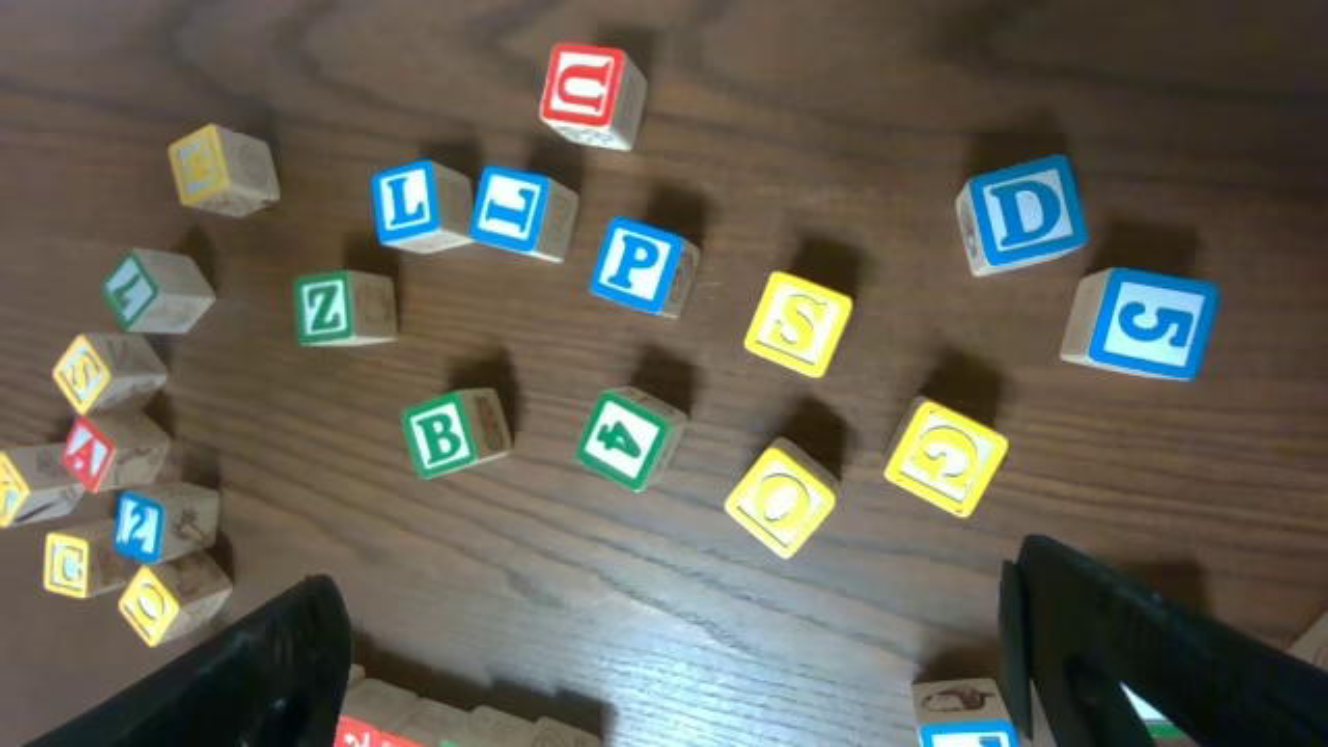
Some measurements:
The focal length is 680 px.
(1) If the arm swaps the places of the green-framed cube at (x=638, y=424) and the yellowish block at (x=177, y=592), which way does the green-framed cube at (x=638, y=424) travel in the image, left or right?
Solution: Left.
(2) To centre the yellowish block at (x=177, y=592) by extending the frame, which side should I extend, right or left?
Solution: Left.
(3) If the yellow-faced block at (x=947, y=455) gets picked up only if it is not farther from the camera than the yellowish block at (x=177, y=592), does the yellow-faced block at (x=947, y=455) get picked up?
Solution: Yes.
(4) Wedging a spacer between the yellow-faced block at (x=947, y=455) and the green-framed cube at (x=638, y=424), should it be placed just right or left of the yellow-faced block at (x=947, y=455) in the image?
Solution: Left.
